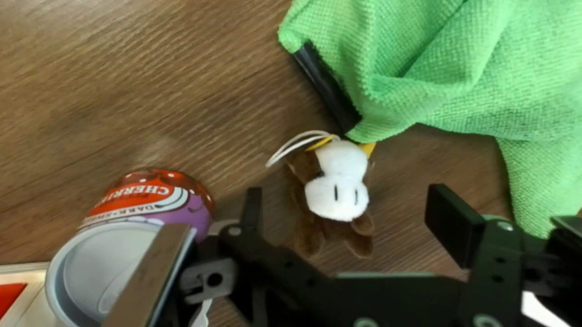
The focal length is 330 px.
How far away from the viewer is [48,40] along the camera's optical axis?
153mm

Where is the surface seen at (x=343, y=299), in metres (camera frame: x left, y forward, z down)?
(-0.012, 0.075, 0.031)

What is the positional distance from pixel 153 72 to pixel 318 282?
136 mm

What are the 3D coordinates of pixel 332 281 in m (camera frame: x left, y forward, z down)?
(-0.010, 0.085, 0.030)

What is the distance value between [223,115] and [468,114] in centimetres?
13.4

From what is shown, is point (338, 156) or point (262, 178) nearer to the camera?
point (338, 156)

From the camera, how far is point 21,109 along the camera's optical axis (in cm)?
16.3

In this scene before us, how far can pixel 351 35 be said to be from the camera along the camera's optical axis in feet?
0.525

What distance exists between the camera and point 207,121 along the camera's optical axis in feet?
0.599

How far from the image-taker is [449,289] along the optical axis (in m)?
0.090

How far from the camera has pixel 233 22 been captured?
0.539ft

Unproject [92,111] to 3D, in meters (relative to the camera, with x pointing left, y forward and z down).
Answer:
(0.101, 0.169, -0.027)

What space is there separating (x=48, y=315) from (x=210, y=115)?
13.2cm

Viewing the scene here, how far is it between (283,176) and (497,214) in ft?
0.496

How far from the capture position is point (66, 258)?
0.457 ft

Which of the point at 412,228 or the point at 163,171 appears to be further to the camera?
the point at 412,228

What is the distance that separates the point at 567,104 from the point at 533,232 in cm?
8.7

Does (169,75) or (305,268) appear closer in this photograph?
(305,268)

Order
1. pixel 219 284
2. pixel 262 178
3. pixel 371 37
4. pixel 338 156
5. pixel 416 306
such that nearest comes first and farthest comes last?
pixel 416 306, pixel 219 284, pixel 371 37, pixel 338 156, pixel 262 178

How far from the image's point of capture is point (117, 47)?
0.160 meters

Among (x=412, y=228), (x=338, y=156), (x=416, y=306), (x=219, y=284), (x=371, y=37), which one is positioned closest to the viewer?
(x=416, y=306)

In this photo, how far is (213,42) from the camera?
6.56 inches

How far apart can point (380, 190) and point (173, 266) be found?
0.149m
